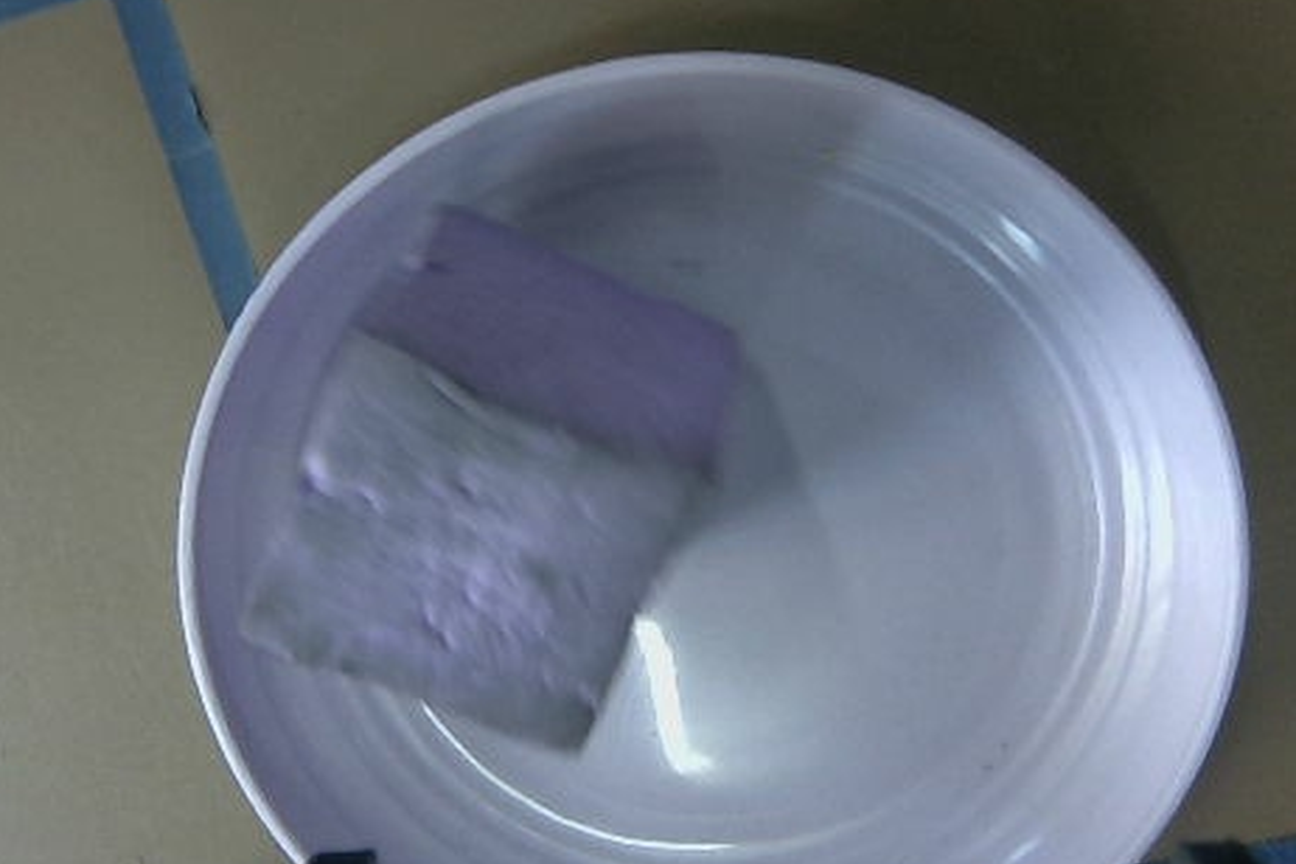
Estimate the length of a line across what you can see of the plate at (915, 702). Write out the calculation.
True span ≈ 19.7 cm
Edges: (180, 551), (1244, 551)
Apparent span = 1244 − 180 = 1064 px
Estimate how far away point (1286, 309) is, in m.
0.251
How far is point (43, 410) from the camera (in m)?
0.265
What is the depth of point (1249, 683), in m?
0.271
